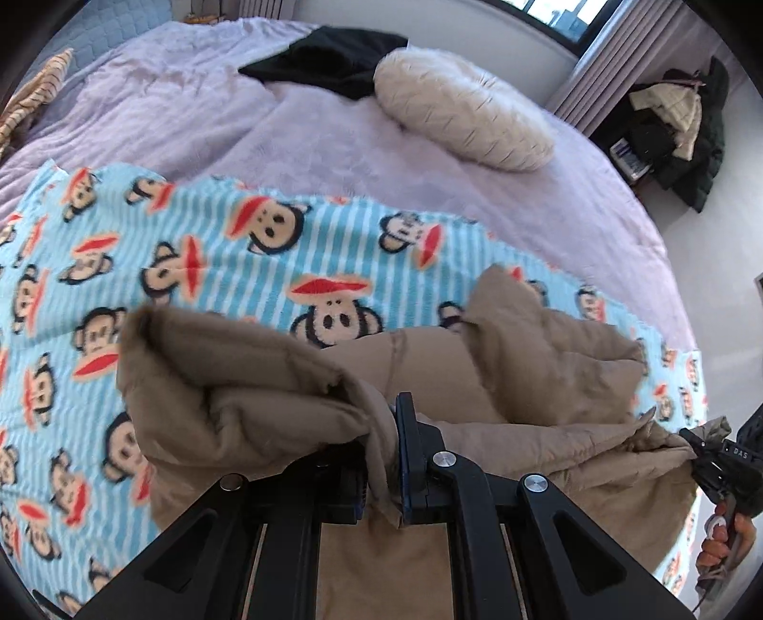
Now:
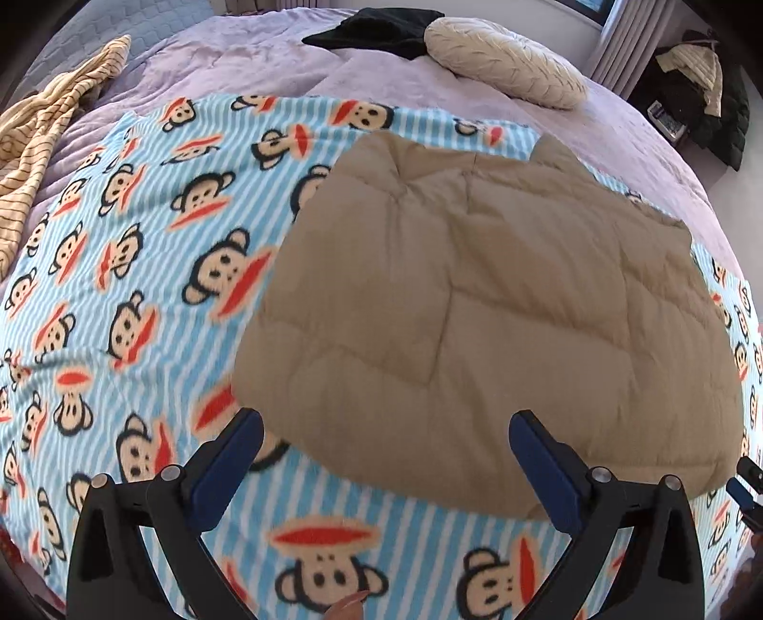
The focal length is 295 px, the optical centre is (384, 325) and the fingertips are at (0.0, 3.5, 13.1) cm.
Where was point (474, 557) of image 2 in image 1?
out of view
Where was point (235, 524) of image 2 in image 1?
out of view
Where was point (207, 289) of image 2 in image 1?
[122, 468]
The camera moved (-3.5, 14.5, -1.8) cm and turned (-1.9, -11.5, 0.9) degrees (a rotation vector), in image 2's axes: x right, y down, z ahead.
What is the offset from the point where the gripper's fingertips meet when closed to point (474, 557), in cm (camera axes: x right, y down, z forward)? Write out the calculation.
In image 1: out of view, so can't triangulate
Depth by eye: about 15.1 cm
Right of the camera: about 6.3 cm
Down from the camera: about 16.1 cm
From the fingertips = (right, down, depth) - fingertips = (6.3, 16.1, 15.1) - (0.0, 3.5, 13.1) = (6.3, 12.6, 2.0) cm
Would closing now pinch that exact spot? no
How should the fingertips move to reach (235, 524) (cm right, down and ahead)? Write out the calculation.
In image 1: out of view, so can't triangulate
Depth by eye: about 14.9 cm
Right of the camera: about -10.2 cm
Down from the camera: about 13.6 cm
From the fingertips = (right, down, depth) - fingertips = (-10.2, 13.6, 14.9) - (0.0, 3.5, 13.1) = (-10.2, 10.1, 1.8) cm
Would closing now pinch that exact spot? no
